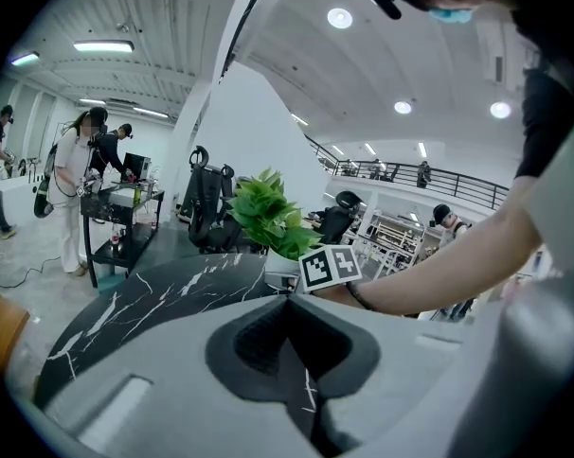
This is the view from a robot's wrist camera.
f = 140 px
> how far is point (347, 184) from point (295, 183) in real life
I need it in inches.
It's about 117.7 inches.
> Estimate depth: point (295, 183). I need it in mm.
3848 millimeters, roughly.
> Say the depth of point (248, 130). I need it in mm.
It's 2678 millimeters away.
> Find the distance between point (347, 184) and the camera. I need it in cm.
I'd say 563.9 centimeters.
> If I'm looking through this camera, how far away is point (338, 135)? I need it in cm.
626.1 centimeters, roughly.
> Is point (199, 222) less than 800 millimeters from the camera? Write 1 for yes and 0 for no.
0
